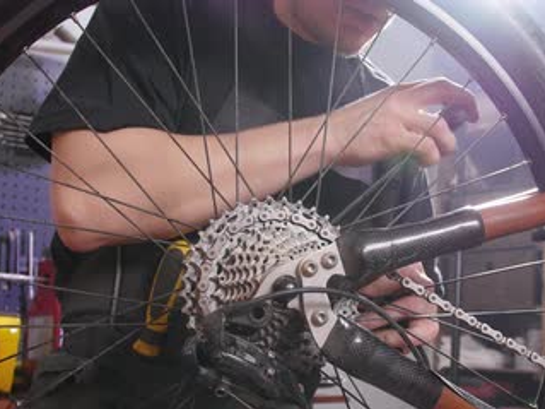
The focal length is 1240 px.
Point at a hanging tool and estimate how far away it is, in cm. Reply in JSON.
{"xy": [163, 300], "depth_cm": 114.4}
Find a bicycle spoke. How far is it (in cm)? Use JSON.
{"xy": [36, 284], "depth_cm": 126.2}
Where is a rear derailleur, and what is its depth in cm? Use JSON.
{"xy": [257, 384], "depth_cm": 102.3}
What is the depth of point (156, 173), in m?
1.122
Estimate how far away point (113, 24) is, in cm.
116.9
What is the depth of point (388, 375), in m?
1.043
